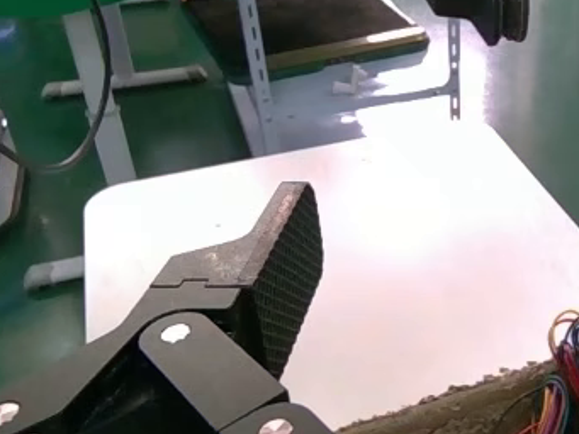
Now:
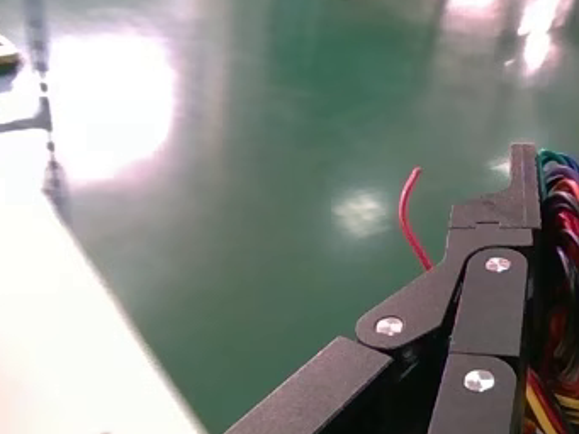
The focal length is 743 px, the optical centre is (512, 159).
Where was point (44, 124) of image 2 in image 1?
[452, 91]
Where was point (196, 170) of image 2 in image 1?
[555, 140]
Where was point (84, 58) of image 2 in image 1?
hidden
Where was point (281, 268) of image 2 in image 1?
out of view
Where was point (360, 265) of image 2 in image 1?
out of view
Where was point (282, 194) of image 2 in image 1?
out of view
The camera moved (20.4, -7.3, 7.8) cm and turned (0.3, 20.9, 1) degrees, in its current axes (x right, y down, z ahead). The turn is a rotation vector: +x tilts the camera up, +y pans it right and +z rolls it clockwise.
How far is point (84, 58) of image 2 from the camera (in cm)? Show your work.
Same point in image 1: hidden, so can't triangulate
Depth by eye: about 245.9 cm
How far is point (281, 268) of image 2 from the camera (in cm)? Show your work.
Same point in image 1: out of view, so can't triangulate
Depth by eye: about 181.6 cm
